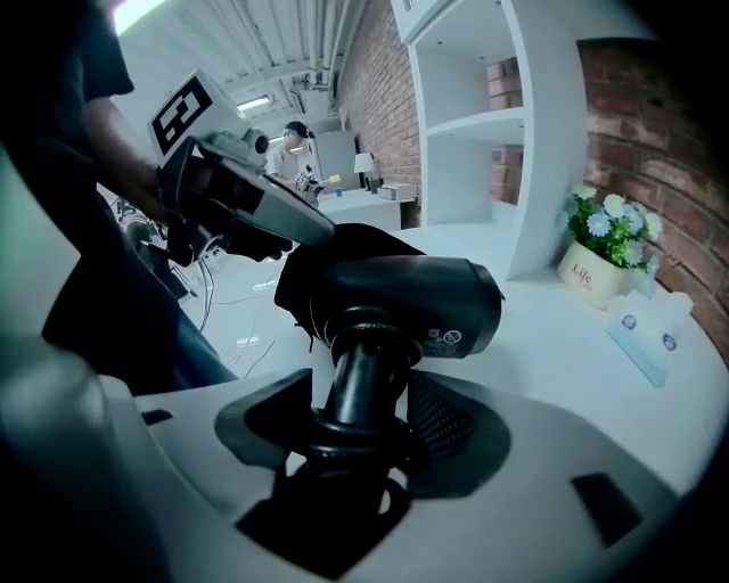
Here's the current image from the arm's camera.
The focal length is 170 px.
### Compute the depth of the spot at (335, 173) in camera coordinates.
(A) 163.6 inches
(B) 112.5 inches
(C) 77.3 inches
C

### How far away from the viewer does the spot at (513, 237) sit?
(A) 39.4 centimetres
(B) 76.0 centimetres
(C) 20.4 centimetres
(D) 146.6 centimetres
C

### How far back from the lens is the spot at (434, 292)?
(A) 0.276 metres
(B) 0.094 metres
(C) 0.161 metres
B

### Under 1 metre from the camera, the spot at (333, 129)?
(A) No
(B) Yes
A

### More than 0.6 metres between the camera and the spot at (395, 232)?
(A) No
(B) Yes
A

